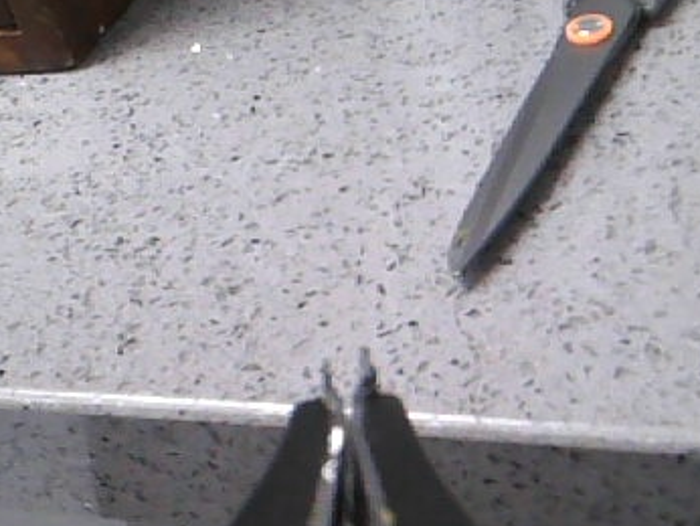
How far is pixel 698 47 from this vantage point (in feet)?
0.763

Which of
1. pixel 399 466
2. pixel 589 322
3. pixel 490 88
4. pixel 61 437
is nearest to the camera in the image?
pixel 399 466

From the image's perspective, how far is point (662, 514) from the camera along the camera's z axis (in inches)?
6.53

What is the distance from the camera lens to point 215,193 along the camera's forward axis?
0.230m

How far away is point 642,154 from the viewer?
0.209m

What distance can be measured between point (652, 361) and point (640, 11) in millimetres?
105

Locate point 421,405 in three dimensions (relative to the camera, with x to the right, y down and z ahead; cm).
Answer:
(1.2, 2.4, 17.2)

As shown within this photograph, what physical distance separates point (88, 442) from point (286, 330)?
4.5cm

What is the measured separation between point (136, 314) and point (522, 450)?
0.085 meters

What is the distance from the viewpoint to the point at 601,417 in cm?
16.3

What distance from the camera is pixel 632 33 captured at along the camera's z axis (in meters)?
0.238

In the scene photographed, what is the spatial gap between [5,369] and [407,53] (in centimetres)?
12.8

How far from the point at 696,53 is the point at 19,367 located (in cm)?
16.6

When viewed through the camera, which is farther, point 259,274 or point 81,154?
point 81,154

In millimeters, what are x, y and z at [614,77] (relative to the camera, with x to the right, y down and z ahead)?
(62, -43, 230)

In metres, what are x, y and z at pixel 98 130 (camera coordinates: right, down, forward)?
(-0.067, -0.035, 0.261)

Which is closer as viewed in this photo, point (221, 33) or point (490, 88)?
point (490, 88)

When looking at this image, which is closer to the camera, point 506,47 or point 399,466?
point 399,466

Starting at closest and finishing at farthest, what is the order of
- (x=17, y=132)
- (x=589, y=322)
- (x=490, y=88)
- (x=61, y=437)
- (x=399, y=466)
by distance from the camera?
(x=399, y=466)
(x=589, y=322)
(x=61, y=437)
(x=490, y=88)
(x=17, y=132)

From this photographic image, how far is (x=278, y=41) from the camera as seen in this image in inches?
10.96

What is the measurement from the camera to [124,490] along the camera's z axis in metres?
0.206

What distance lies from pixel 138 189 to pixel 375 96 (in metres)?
0.063

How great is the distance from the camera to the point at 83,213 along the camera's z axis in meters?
0.235
